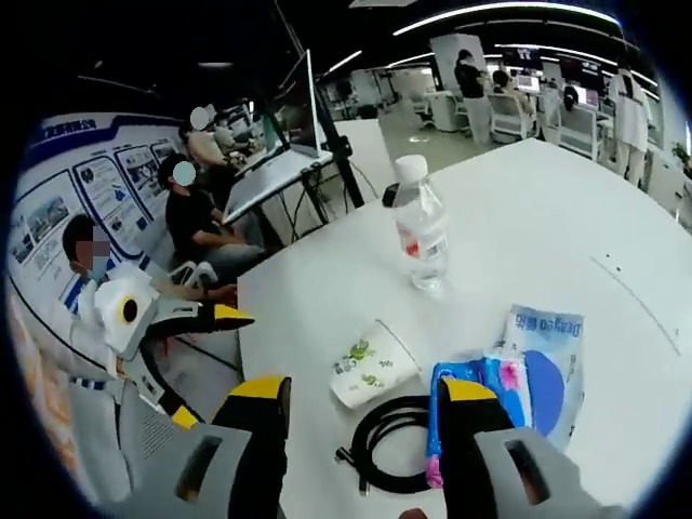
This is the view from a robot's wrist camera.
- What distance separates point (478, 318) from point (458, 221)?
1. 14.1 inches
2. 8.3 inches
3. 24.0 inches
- 2
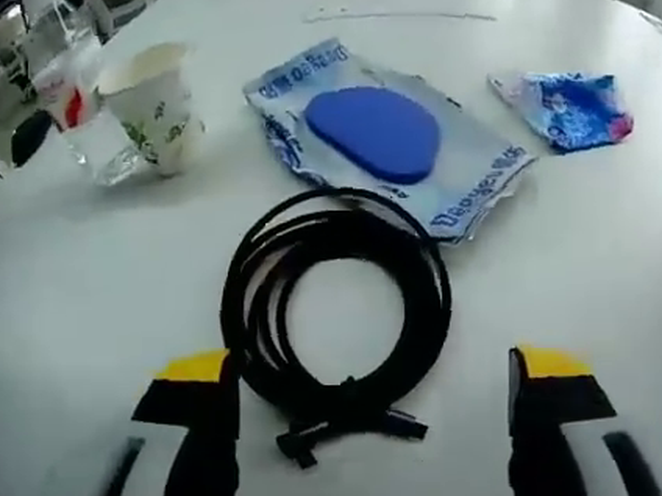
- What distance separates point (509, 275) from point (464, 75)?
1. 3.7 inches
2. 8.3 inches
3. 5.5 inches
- 2
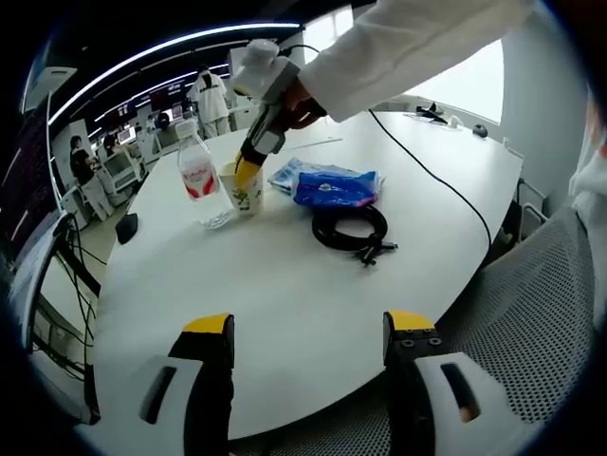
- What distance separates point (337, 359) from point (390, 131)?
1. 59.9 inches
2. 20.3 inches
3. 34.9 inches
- 3
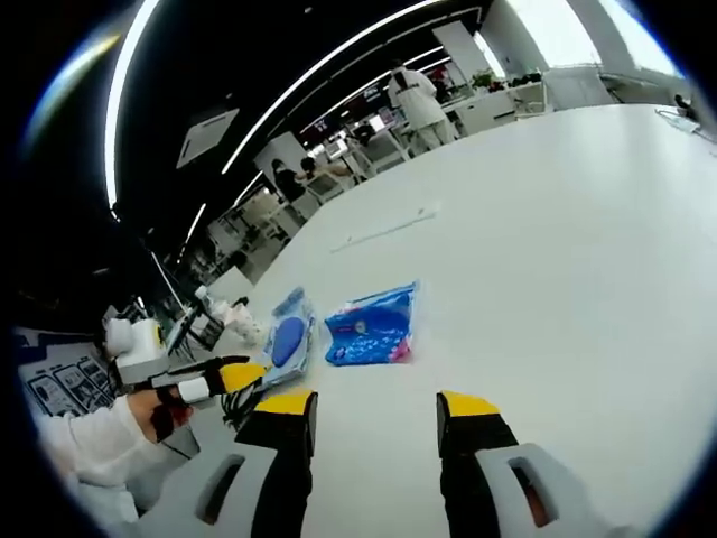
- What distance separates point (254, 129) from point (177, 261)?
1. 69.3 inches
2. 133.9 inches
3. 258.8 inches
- 2
